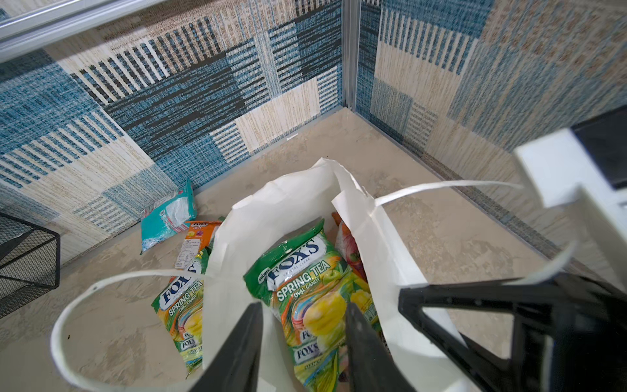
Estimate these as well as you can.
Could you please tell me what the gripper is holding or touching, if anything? The gripper's fingers are over the opening of the white bag, close to a green and yellow packet, but it isn't clear whether they are touching anything.
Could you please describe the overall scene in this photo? A robot gripper with dark fingers is positioned over an open white bag with handles, which has colourful snack packets inside it. More packets lie on the beige surface beside the bag, and a black mesh container is partly visible at the left edge. Partitions with a blue, white and beige woven-looking pattern stand around the surface.
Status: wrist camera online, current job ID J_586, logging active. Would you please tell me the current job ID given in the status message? J_586
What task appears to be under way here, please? Packing or unpacking snack packets
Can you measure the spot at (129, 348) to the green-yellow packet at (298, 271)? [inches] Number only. 15.4
